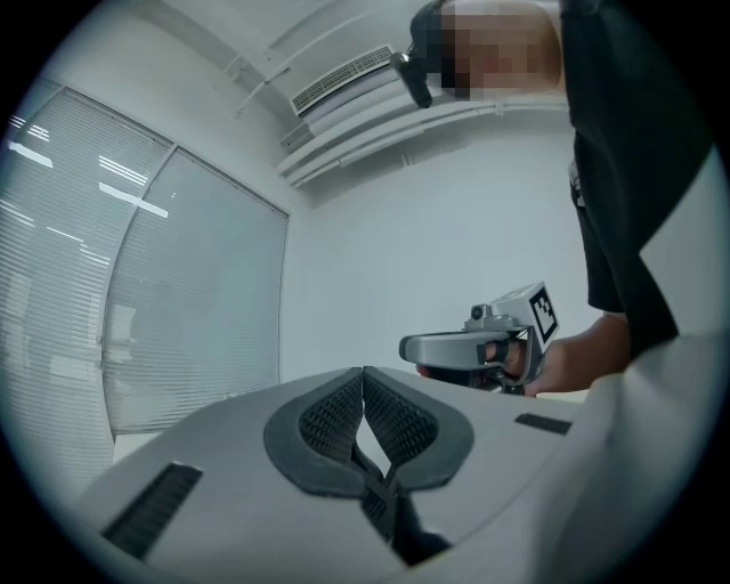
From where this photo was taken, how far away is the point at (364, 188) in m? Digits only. 1.510
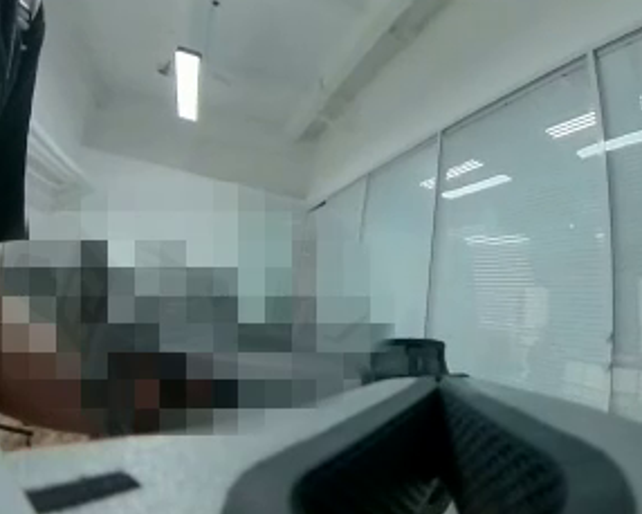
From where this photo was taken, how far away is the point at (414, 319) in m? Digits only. 2.086
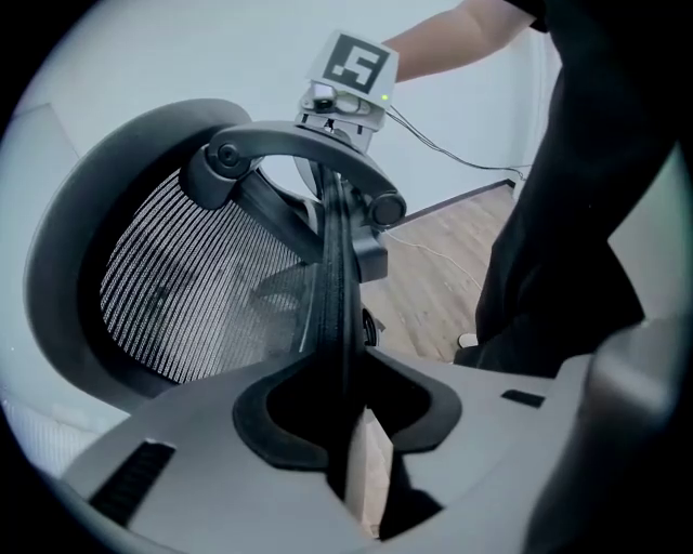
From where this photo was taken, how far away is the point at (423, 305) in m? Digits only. 1.081
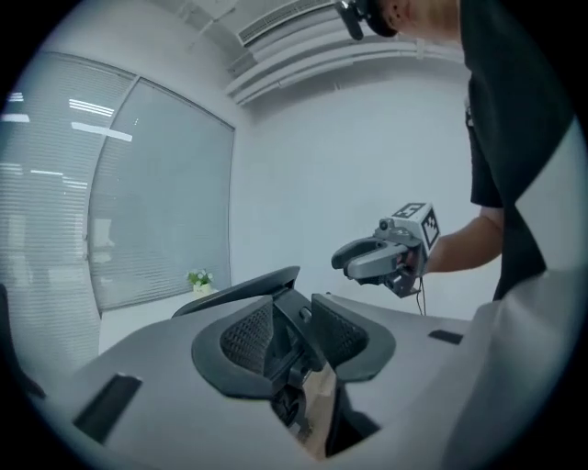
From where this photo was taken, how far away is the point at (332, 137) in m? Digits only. 1.083
